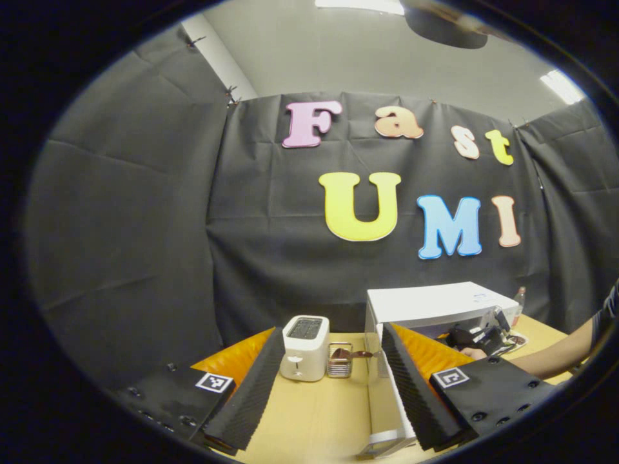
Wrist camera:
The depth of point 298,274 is 825 mm.
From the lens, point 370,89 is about 1764 mm away.
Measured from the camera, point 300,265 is 828 mm away.
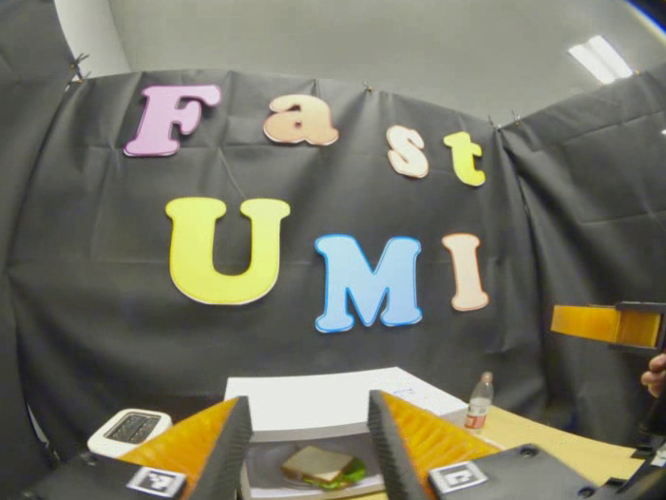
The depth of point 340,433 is 408 mm.
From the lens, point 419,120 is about 1188 mm away.
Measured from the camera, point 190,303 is 722 mm away.
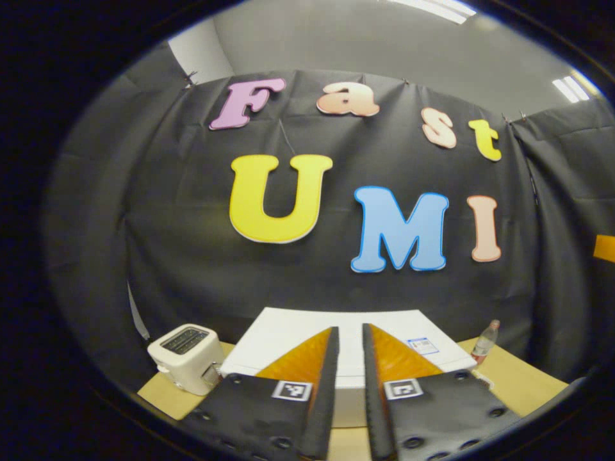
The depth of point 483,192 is 634 mm.
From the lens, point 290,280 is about 631 mm away.
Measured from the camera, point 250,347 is 316 mm away.
